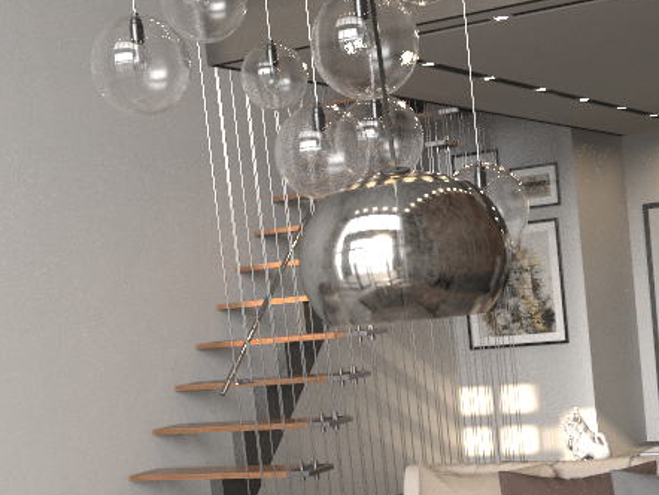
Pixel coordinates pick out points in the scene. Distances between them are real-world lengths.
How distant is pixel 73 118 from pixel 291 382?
181cm

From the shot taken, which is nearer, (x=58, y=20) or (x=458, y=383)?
(x=58, y=20)

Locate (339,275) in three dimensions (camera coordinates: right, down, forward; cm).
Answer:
(1, 4, 185)

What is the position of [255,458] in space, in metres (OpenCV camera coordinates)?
(-0.41, 1.16, 7.15)

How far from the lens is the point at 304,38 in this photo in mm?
5976

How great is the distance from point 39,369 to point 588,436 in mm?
2956

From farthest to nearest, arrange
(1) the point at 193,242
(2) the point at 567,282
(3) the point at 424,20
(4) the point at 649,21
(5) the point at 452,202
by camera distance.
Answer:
(2) the point at 567,282 > (1) the point at 193,242 > (4) the point at 649,21 > (3) the point at 424,20 > (5) the point at 452,202

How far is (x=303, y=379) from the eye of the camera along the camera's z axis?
7.16 meters

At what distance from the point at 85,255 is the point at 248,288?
1458 mm

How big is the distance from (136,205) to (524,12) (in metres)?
2.79

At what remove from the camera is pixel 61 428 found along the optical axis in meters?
6.83

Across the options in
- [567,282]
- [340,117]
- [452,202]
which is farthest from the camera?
[567,282]

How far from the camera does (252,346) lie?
8329 millimetres

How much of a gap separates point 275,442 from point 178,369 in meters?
0.77

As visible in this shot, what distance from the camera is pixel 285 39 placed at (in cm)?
603

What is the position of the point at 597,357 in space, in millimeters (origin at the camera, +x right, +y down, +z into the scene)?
(2127, 864, 10229)

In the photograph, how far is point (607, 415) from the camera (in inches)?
406

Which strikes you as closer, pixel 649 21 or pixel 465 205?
pixel 465 205

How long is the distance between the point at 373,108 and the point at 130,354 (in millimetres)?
4147

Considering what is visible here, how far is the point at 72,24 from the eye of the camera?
729 cm

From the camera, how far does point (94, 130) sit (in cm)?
733

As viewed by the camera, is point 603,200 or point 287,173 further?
point 603,200

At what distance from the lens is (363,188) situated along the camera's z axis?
1878 millimetres
